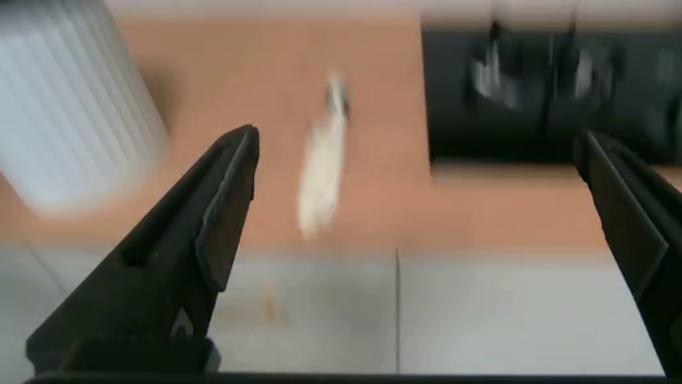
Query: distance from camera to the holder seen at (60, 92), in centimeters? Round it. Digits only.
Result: 38
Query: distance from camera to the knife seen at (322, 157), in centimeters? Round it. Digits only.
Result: 51
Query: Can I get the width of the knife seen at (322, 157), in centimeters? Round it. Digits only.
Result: 5
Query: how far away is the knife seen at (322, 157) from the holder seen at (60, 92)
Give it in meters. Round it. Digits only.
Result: 0.26
